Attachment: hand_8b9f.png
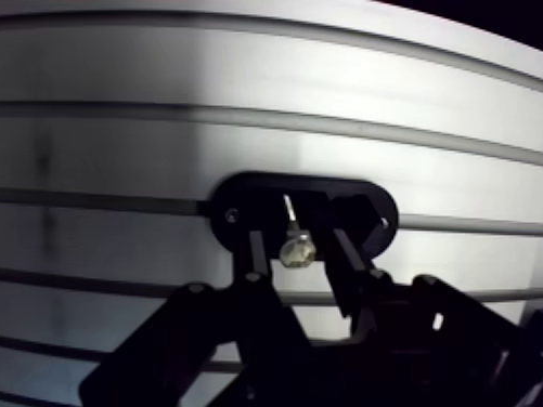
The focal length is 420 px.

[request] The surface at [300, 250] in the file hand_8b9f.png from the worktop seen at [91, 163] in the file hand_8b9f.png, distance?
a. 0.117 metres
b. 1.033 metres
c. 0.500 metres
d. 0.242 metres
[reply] a
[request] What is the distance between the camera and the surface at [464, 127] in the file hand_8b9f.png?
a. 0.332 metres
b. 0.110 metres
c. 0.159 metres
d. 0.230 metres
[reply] d
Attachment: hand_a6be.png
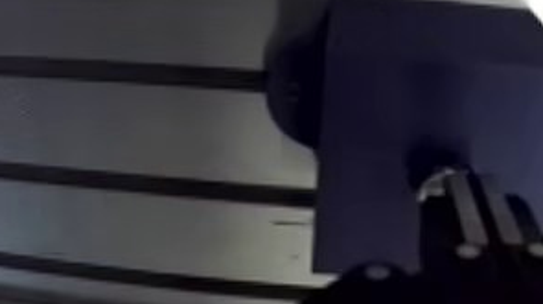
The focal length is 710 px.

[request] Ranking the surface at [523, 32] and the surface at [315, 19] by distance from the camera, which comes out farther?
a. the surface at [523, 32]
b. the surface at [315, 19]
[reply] b
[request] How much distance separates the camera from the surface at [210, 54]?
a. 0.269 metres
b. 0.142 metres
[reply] a
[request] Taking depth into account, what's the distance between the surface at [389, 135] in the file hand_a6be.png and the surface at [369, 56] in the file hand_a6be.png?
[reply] 0.024 metres.
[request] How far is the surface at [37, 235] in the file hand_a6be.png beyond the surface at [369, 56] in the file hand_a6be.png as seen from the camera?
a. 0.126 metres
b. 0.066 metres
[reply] a
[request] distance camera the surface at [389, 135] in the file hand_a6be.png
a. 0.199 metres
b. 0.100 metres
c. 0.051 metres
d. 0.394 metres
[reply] a
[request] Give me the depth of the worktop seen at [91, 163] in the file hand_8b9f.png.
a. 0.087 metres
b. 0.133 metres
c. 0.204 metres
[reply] c
